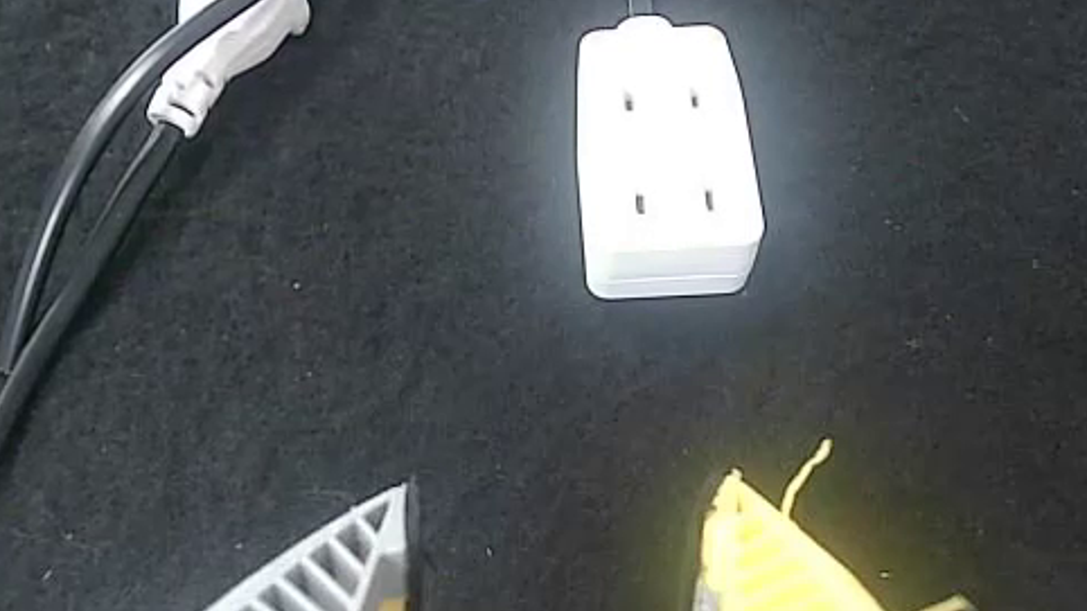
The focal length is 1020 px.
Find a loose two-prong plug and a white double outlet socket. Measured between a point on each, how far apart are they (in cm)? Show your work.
Loose two-prong plug: at (231, 30), depth ≈ 19.5 cm
White double outlet socket: at (673, 163), depth ≈ 17.6 cm
Offset in the image plane ≈ 8.6 cm
Depth offset = 19.5 − 17.6 = 1.9 cm
Total distance = √(offset in the image plane² + depth offset²) = √(8.6² + 1.9²) = 8.8 cm
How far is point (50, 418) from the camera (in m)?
0.181
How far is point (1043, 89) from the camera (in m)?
0.212
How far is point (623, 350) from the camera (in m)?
0.186
